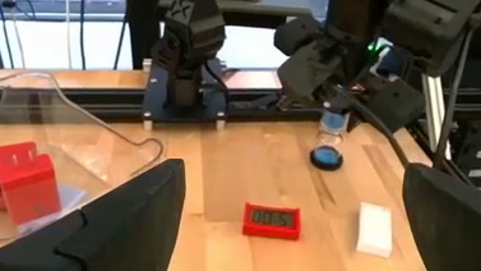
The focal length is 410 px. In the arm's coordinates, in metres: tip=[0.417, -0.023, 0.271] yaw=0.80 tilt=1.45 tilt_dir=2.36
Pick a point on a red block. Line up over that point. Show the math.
Red block: pixel (27, 179)
Where the gripper would land: below the image
Gap right in the image ~ -0.210 m
Gap up in the image ~ 0.224 m
Image right, in the arm's axes = (cos(yaw), sin(yaw)) = (cos(0.80), sin(0.80)) = (0.697, 0.717)
Image up, in the arm's axes = (-sin(yaw), cos(yaw)) = (-0.717, 0.697)
Move = gap right * image right + gap up * image up = -0.210 * (0.697, 0.717) + 0.224 * (-0.717, 0.697) = (-0.307, 0.006) m
New position = tip + move = (0.417, -0.023) + (-0.307, 0.006) = (0.110, -0.017) m
Length of the move = sqrt((-0.307)**2 + 0.006**2) = 0.307 m
Already lined up (within 0.02 m)? 0.307 >= 0.02, so no
